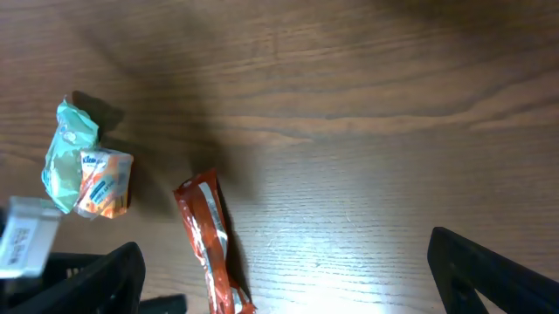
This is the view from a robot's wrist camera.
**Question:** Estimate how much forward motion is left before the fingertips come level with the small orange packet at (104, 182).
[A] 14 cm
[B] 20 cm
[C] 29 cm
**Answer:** B

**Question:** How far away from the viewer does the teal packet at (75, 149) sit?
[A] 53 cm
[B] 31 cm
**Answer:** B

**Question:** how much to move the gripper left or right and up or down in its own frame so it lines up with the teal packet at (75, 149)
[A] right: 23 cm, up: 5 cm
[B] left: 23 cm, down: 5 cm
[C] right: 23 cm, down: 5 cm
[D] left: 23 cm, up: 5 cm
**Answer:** B

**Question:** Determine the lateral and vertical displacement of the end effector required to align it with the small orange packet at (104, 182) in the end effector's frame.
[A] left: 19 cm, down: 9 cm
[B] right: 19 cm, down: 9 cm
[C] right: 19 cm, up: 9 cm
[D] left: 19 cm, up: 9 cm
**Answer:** A

